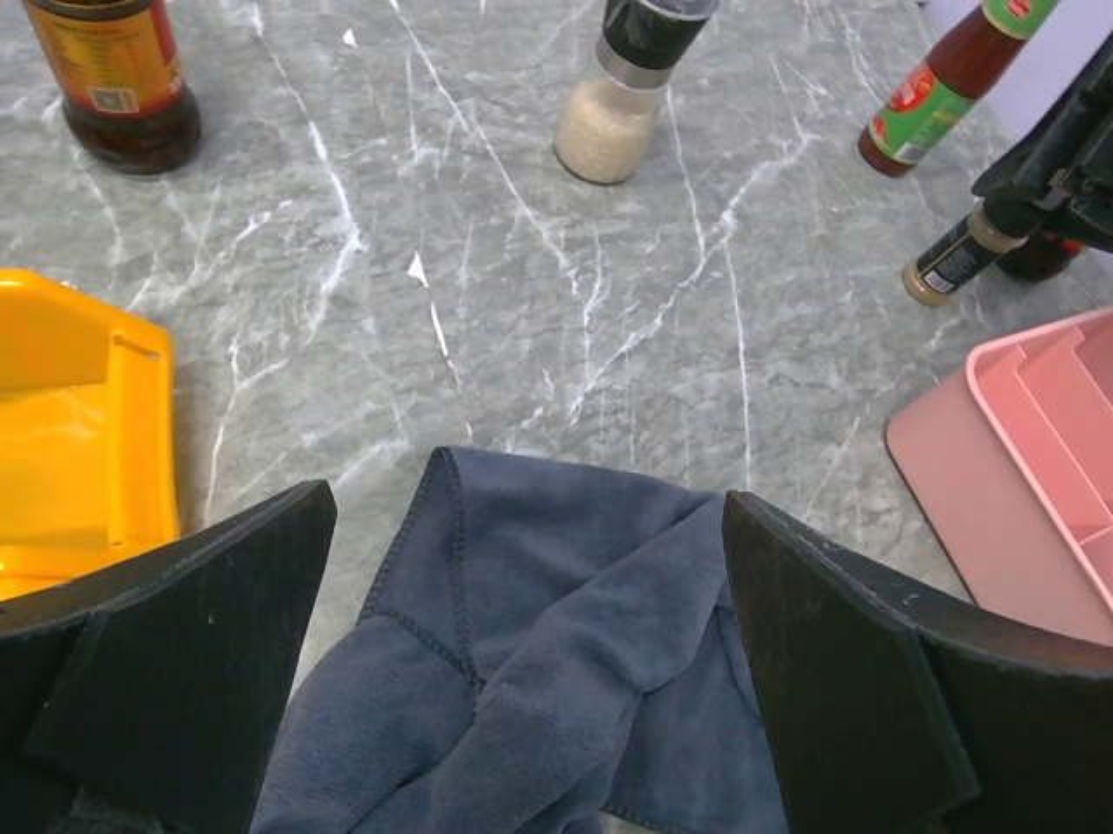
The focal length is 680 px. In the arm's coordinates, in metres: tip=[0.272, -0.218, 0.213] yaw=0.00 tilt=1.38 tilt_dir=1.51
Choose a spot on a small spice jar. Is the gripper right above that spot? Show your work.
Small spice jar: at (604, 131)
Spot straight below the gripper: (423, 644)
Offset right in the picture: about 0.076 m
Offset up in the picture: about 0.314 m
Picture right, in the arm's axes = (cos(yaw), sin(yaw)) = (cos(0.00), sin(0.00)) = (1.000, 0.000)
Picture up, in the arm's axes = (-sin(yaw), cos(yaw)) = (0.000, 1.000)
Move = offset right * picture right + offset up * picture up = 0.076 * (1.000, 0.000) + 0.314 * (0.000, 1.000) = (0.076, 0.314) m
Target = tip + move = (0.272, -0.218) + (0.076, 0.314) = (0.348, 0.096) m
Distance to move = sqrt(0.076^2 + 0.314^2) = 0.323 m
Lined up (within 0.02 m)? 0.323 >= 0.02, so no
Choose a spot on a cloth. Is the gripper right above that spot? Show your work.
Cloth: at (539, 673)
Spot straight below the gripper: (423, 644)
Offset right in the picture: about 0.043 m
Offset up in the picture: about -0.015 m
Picture right, in the arm's axes = (cos(yaw), sin(yaw)) = (cos(0.00), sin(0.00)) = (1.000, 0.000)
Picture up, in the arm's axes = (-sin(yaw), cos(yaw)) = (0.000, 1.000)
Move = offset right * picture right + offset up * picture up = 0.043 * (1.000, 0.000) + (-0.015) * (0.000, 1.000) = (0.043, -0.015) m
Target = tip + move = (0.272, -0.218) + (0.043, -0.015) = (0.315, -0.233) m
Distance to move = sqrt(0.043^2 + (-0.015)^2) = 0.046 m
Lined up (within 0.02 m)? 0.046 >= 0.02, so no
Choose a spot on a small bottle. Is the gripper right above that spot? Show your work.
Small bottle: at (129, 105)
Spot straight below the gripper: (423, 644)
Offset right in the picture: about -0.179 m
Offset up in the picture: about 0.243 m
Picture right, in the arm's axes = (cos(yaw), sin(yaw)) = (cos(0.00), sin(0.00)) = (1.000, 0.000)
Picture up, in the arm's axes = (-sin(yaw), cos(yaw)) = (0.000, 1.000)
Move = offset right * picture right + offset up * picture up = -0.179 * (1.000, 0.000) + 0.243 * (0.000, 1.000) = (-0.179, 0.243) m
Target = tip + move = (0.272, -0.218) + (-0.179, 0.243) = (0.093, 0.025) m
Distance to move = sqrt((-0.179)^2 + 0.243^2) = 0.302 m
Lined up (within 0.02 m)? 0.302 >= 0.02, so no
